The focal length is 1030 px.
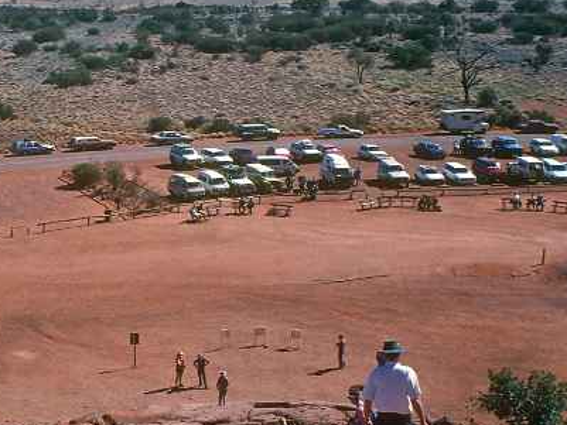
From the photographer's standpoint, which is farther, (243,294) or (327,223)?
(327,223)

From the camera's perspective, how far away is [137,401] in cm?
2682

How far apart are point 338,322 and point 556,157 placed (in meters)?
34.9

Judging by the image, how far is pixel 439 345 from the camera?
109 feet

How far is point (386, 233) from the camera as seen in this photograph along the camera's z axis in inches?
1890

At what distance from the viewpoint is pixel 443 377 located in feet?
99.3

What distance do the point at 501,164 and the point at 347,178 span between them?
11349 millimetres

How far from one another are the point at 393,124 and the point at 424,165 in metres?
14.6

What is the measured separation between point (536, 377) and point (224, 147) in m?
42.1

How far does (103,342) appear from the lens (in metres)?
32.1

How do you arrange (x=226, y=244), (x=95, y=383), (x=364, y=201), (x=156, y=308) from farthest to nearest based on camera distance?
(x=364, y=201), (x=226, y=244), (x=156, y=308), (x=95, y=383)

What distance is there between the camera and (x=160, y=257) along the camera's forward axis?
139ft

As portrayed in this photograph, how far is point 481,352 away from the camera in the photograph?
3276 cm

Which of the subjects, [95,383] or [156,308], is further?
[156,308]

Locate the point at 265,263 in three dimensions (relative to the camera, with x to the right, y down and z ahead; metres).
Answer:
(-0.78, 2.06, 42.02)

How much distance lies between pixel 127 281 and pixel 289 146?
3078cm

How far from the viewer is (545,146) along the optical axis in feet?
221

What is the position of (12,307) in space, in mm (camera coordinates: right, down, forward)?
(-9361, 3301, 34747)

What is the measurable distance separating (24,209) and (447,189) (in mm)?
22930

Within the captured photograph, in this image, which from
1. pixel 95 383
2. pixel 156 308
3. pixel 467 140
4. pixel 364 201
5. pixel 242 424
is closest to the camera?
pixel 242 424

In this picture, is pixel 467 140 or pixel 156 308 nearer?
pixel 156 308

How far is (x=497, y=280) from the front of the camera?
1603 inches

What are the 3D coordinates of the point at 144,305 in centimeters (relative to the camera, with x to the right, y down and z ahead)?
(-484, 328, 3583)
